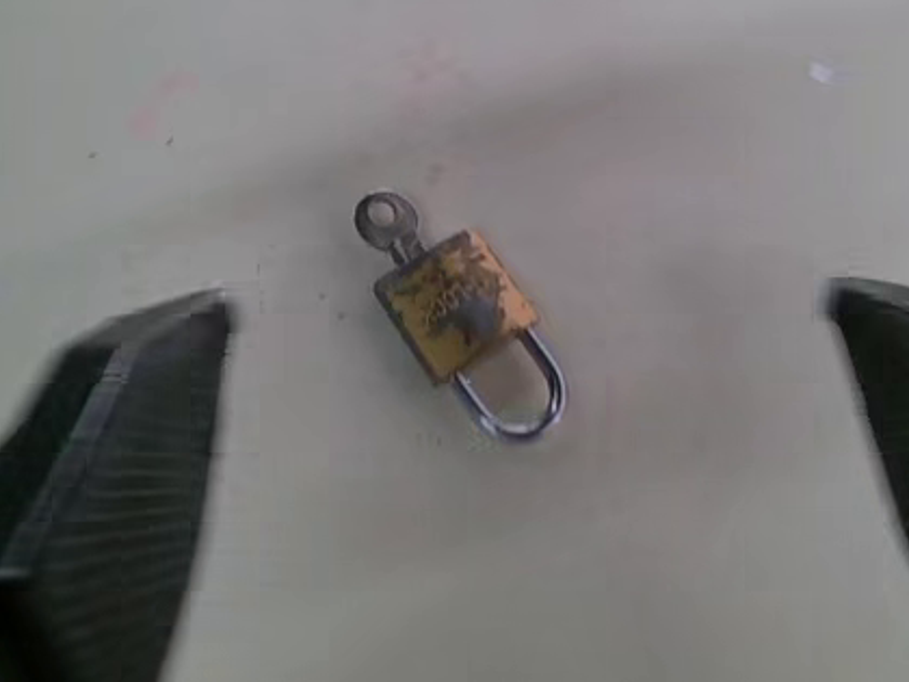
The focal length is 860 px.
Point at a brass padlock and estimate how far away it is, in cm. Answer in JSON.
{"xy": [451, 299], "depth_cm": 14.9}
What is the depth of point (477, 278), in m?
0.150
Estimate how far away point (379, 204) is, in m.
0.167
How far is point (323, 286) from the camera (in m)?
0.158
